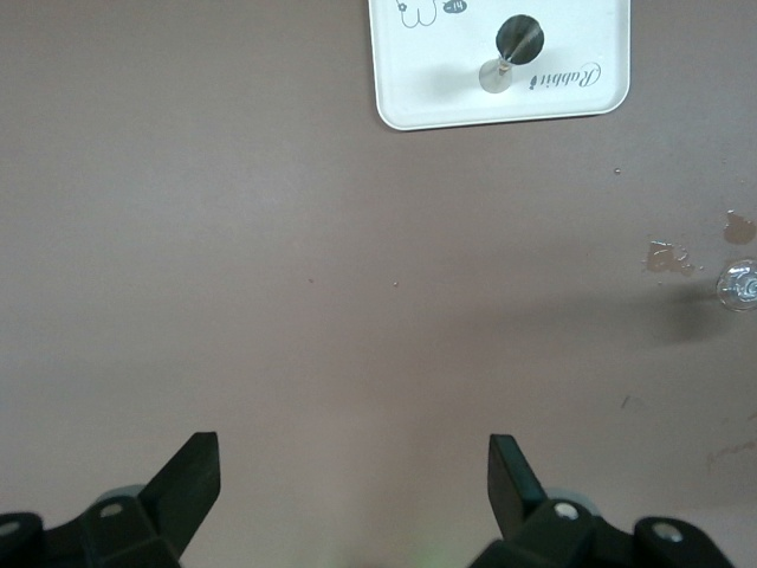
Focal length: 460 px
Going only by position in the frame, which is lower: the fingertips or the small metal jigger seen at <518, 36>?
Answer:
the fingertips
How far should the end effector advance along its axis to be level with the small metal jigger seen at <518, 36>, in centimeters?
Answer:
30.8
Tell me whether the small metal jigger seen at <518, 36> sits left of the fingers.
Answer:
no
